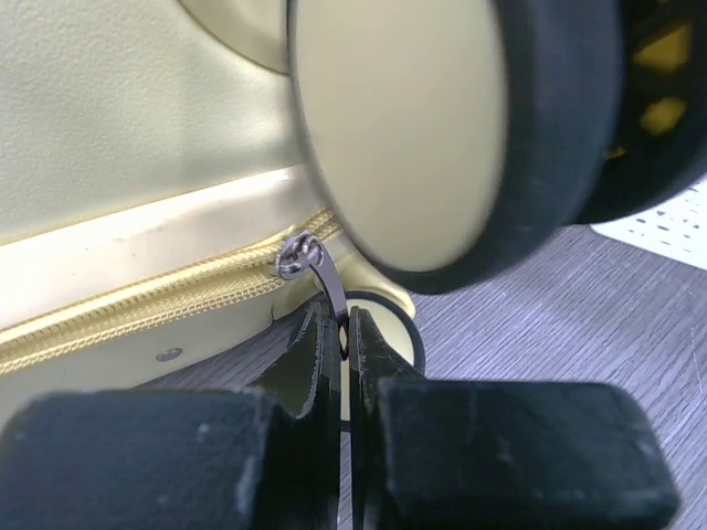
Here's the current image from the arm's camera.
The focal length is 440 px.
Camera distance of pixel (x=667, y=361)?
=> 22.8 centimeters
Estimate the camera's range to pixel (x=482, y=297).
=> 23.9 centimeters
How far would I have to move to get from pixel (x=502, y=345) to pixel (x=549, y=375) in a straight line?
=> 2.7 centimeters
How far does pixel (x=608, y=251) lie from the point of view of this shot?
=> 26.0 centimeters
Is pixel (x=502, y=345) nearer than 13 centimeters to the camera or not? Answer yes or no.
=> No
What distance is pixel (x=556, y=295) from the camera at?
=> 24.3 centimeters
Next, the distance between pixel (x=667, y=361) and pixel (x=556, y=295).
=> 6.5 centimeters
